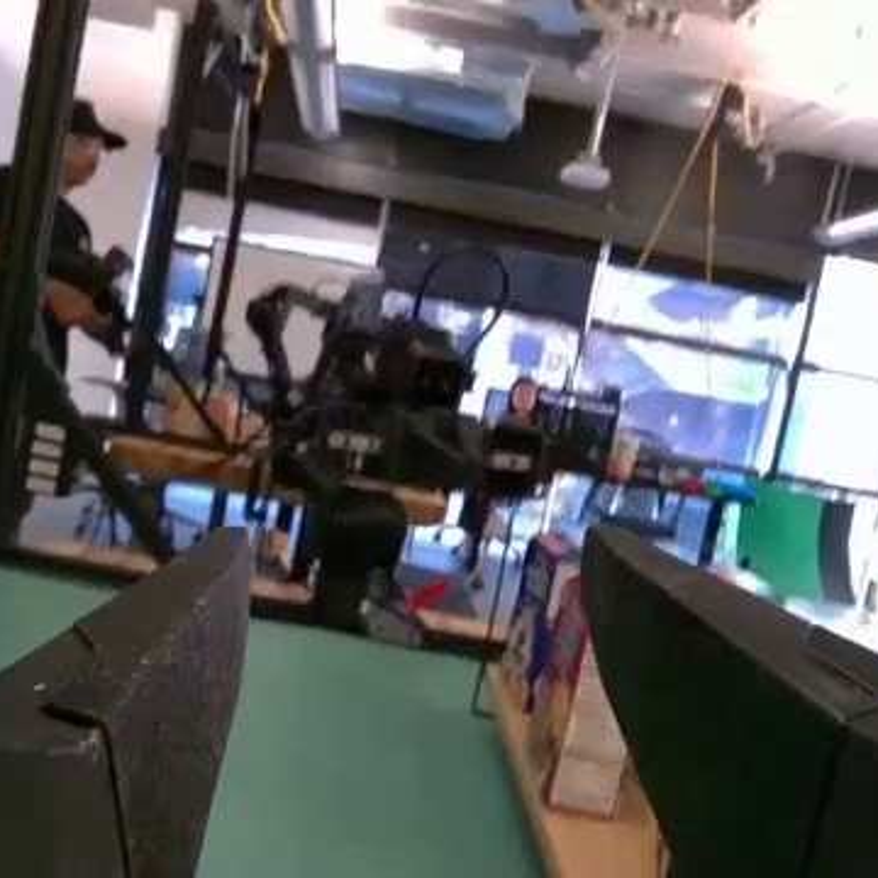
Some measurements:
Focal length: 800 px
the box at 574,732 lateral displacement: right: 11.0 centimetres
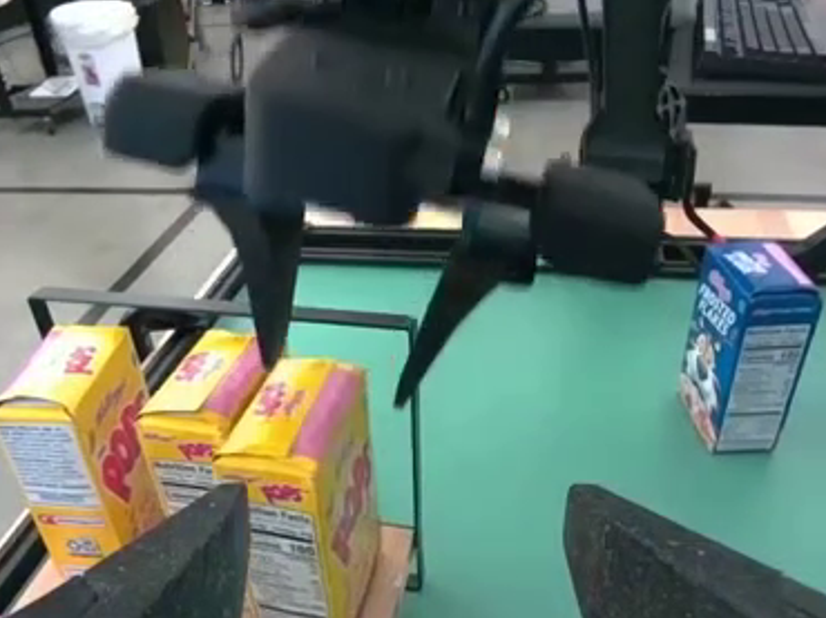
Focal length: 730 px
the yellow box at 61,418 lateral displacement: left: 13.0 centimetres
